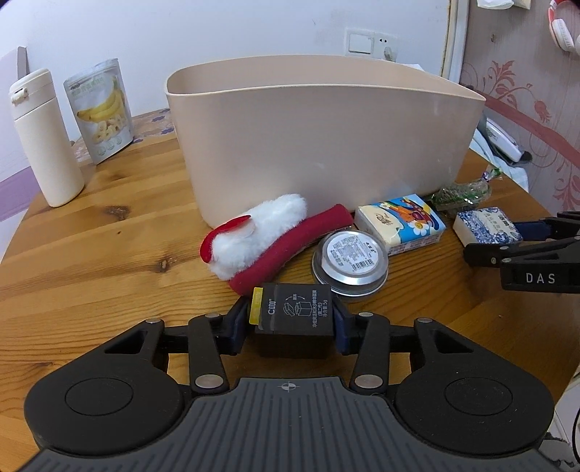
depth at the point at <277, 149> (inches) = 6.2
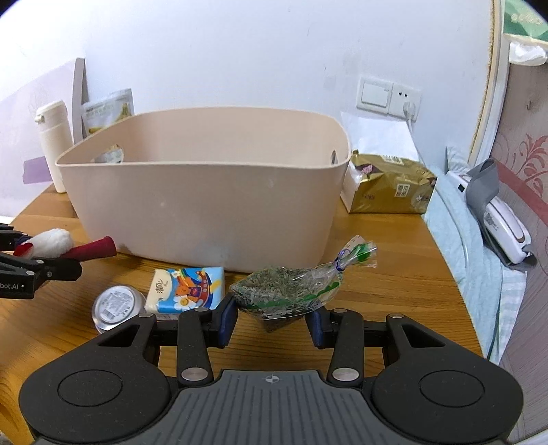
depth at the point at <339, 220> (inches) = 12.5
